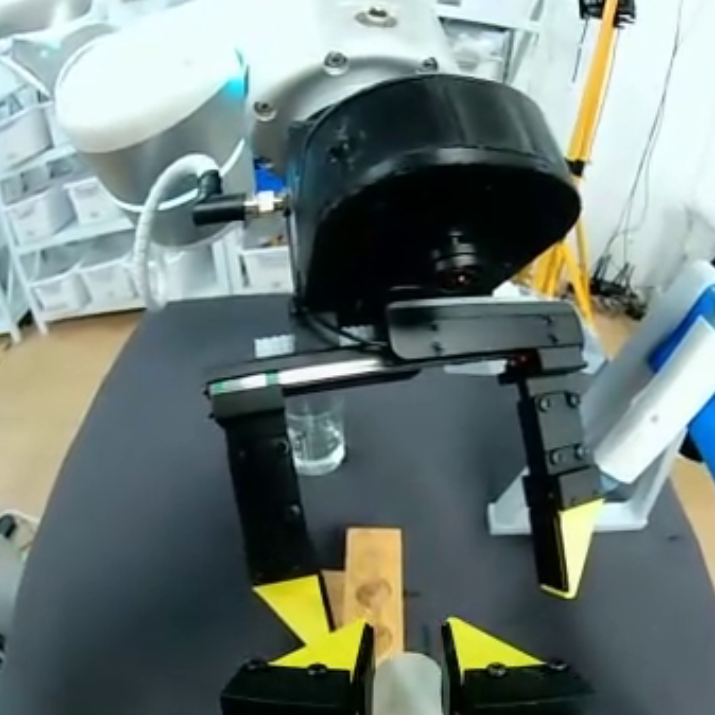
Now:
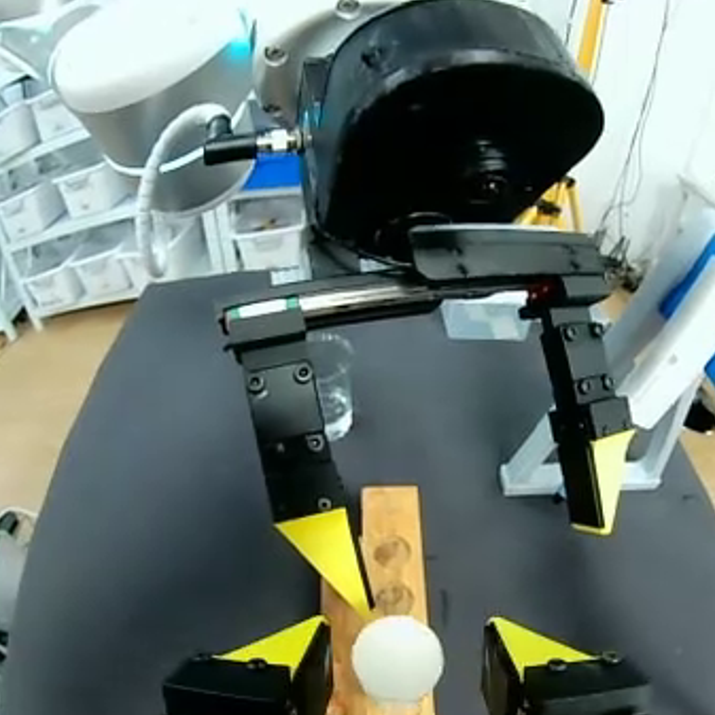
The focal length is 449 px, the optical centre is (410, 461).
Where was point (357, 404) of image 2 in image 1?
[349, 438]
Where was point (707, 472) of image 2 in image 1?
[697, 509]
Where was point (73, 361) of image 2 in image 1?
[76, 367]
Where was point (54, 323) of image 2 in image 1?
[59, 328]
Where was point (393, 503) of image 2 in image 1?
[376, 545]
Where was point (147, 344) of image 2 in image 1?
[145, 370]
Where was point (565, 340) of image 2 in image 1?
[539, 411]
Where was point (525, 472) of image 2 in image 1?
[510, 513]
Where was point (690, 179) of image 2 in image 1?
[695, 206]
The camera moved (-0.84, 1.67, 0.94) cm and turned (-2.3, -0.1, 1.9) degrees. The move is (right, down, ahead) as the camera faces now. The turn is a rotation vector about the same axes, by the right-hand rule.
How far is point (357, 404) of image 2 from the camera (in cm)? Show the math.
Same point in image 1: (349, 438)
Lens distortion: small
With the camera's turn undone = (349, 438) rotated by (2.3, 0.1, -1.9) degrees = (349, 422)
Disparity in y = 422 - 404 = 18 px
Pixels from centre = 422 - 461 = -39 px
Depth = (focal length × move down - pixels from centre × move ahead) / disparity = (449 × 1.67 - (-39) × 0.94) / 18 = (749.83 - (-36.66)) / 18 = 786.49 / 18 = 43.7 cm
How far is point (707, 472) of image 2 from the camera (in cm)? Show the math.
Same point in image 1: (697, 509)
Lens distortion: too large to triangulate
Depth by eye ≈ 144.7 cm
